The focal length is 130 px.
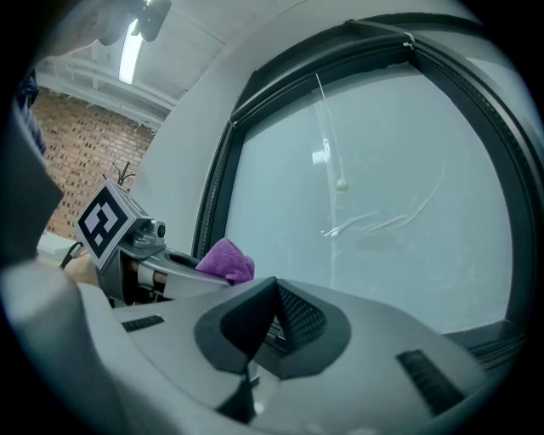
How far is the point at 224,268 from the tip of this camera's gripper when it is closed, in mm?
63

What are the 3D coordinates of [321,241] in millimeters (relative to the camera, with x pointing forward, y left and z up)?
(248, -99, -54)

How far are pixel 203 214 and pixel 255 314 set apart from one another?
453mm

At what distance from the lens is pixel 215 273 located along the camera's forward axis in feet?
0.446

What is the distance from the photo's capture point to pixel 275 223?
0.334m

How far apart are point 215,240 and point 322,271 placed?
0.379 m

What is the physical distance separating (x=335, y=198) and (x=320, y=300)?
0.229m

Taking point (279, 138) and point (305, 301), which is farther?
point (279, 138)

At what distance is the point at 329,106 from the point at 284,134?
6.85 inches

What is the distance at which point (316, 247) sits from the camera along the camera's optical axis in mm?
251

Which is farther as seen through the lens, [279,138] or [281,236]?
[279,138]

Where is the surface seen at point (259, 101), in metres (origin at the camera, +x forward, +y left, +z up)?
(0.437, 0.056, 0.482)

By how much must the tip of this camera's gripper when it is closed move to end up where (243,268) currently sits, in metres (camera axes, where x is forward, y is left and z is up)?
(0.040, 0.028, -0.012)

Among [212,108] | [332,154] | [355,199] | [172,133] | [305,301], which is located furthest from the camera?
[212,108]

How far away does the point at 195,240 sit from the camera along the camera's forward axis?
0.424m

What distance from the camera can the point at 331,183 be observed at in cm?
26.3

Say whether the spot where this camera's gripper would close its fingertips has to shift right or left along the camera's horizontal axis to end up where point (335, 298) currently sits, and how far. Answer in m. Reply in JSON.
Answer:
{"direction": "right", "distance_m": 0.045}

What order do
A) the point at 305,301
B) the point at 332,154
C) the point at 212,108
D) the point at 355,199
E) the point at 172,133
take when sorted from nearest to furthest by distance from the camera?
the point at 305,301
the point at 355,199
the point at 332,154
the point at 172,133
the point at 212,108

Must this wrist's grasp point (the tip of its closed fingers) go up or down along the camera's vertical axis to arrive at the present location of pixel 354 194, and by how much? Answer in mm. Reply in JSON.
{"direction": "up", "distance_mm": 93}

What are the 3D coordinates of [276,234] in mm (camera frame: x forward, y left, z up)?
(324, -10, -48)

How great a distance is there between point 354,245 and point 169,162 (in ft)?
2.065

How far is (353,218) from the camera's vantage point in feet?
0.719

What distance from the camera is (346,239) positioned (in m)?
0.218

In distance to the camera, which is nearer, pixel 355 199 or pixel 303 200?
pixel 355 199

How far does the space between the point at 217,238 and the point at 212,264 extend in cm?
34.1

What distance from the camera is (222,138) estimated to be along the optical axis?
0.533m

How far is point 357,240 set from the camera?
20.5 centimetres
